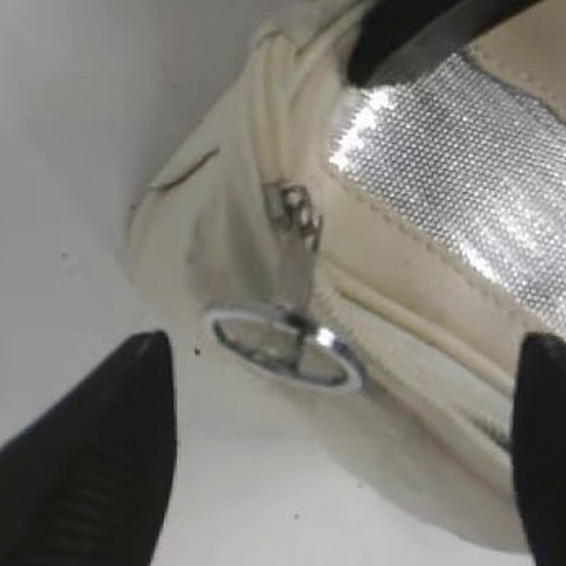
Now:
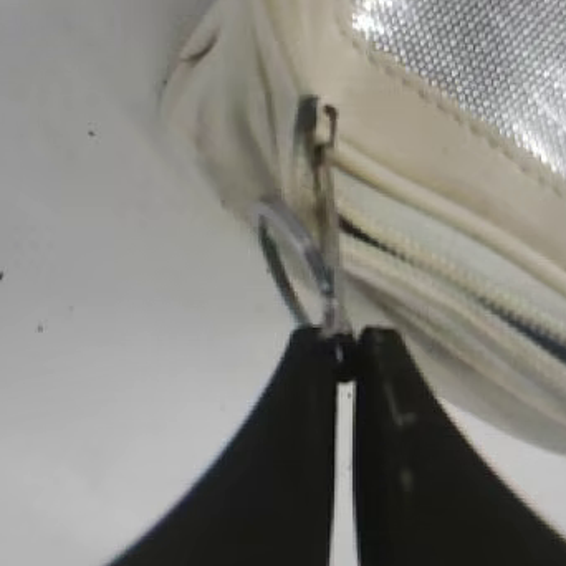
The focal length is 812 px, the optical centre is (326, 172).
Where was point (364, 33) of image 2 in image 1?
[339, 166]
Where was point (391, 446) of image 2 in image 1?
on the gripper
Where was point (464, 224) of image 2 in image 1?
[422, 330]
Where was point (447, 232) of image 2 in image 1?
[409, 337]
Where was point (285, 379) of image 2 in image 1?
on the gripper
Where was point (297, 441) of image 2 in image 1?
on the gripper
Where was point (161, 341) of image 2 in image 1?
hidden
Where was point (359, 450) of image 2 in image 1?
on the gripper
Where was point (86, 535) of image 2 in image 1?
out of view
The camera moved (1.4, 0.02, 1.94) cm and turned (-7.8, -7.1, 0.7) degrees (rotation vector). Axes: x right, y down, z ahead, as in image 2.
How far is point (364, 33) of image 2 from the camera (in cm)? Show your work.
Match in image 1: (339, 166)
Lens distortion: small
Without the rotation = (339, 166) rotated by (7.8, 7.1, -0.7) degrees = (440, 53)
Parallax in x = 440 - 364 = 76 px
Pixels from centre = 440 - 326 = 114 px
Depth = (focal length * move right - pixels from centre * move ahead) / parallax = (812 * 1.4 - 114 * 1.94) / 76 = (1136.8 - 221.16) / 76 = 915.64 / 76 = 12.0 cm
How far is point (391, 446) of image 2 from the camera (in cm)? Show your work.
Match in image 1: it moves with the camera, so can't triangulate
Depth ≈ 8.6 cm
